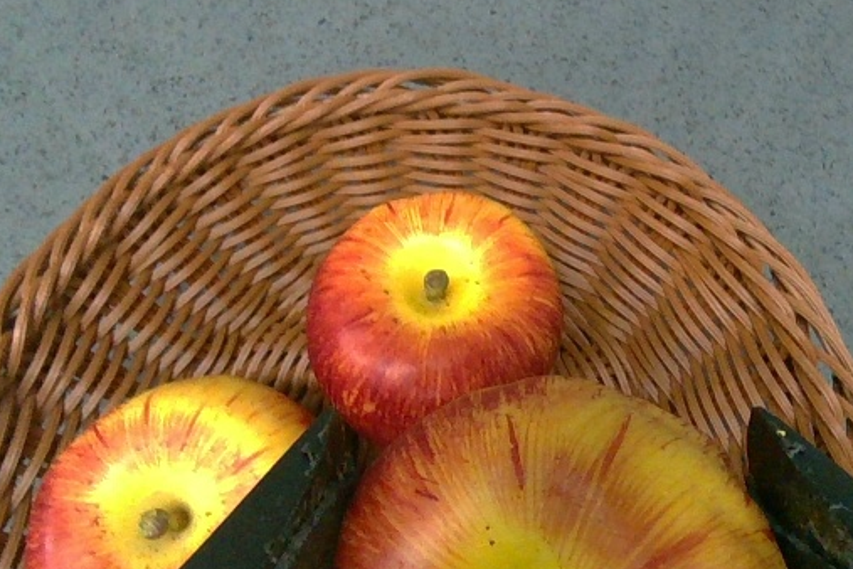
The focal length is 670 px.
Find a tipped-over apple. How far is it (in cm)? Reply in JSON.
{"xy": [433, 298], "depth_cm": 16.6}
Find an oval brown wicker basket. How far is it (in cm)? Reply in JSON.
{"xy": [179, 273], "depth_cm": 20.9}
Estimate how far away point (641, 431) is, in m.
0.08
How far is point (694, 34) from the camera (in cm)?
32.4
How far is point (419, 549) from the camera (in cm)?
7.6
